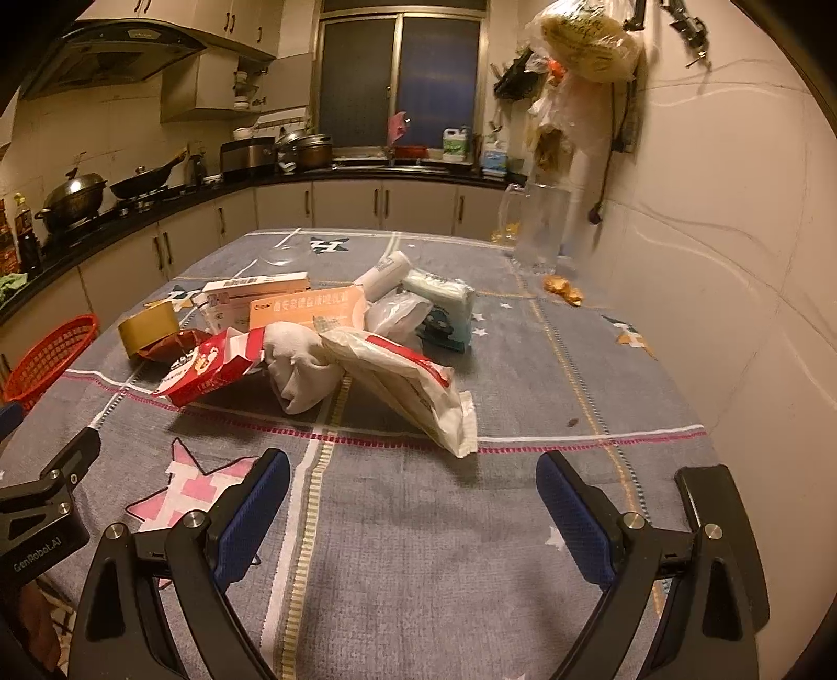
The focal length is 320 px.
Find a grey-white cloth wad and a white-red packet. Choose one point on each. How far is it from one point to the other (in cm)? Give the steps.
Grey-white cloth wad: pixel (297, 371), depth: about 19.1 cm
White-red packet: pixel (413, 387), depth: about 18.0 cm
Difference across the image: about 7.2 cm
Depth difference = 19.1 - 18.0 = 1.1 cm
Straight-line distance = sqrt(difference across the image^2 + depth difference^2) = sqrt(7.2^2 + 1.1^2) = 7.3 cm
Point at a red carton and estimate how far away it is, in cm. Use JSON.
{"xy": [208, 374], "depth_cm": 17.3}
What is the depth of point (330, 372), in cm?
19.5
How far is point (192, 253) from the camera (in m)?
1.077
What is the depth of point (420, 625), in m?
0.111
